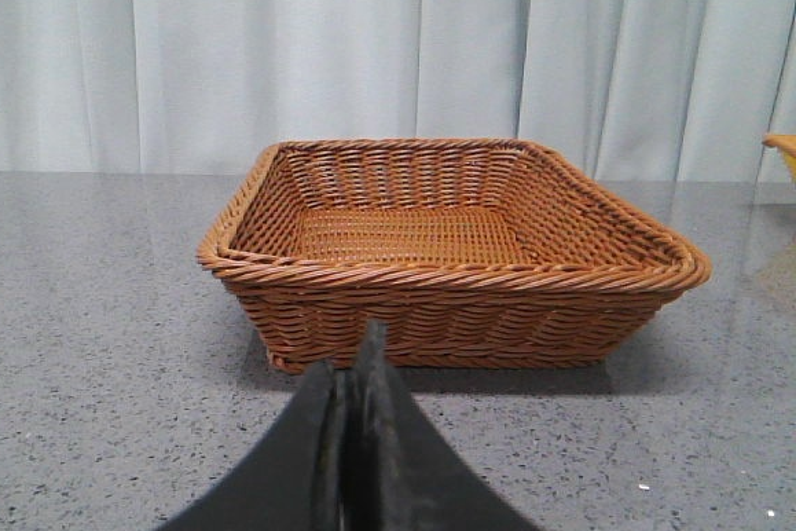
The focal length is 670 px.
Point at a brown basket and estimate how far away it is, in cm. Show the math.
Location: (452, 270)
Edges: (198, 259), (696, 247)
Size in pixels = √((696 - 198)² + (259 - 247)²) = 498 px
Physical size ≈ 23.8 cm
Distance = focal length × physical size / size in pixels = 670 × 23.8 / 498 = 32.0 cm
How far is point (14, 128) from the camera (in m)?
0.767
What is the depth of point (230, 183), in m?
0.743
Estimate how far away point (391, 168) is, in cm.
60.1
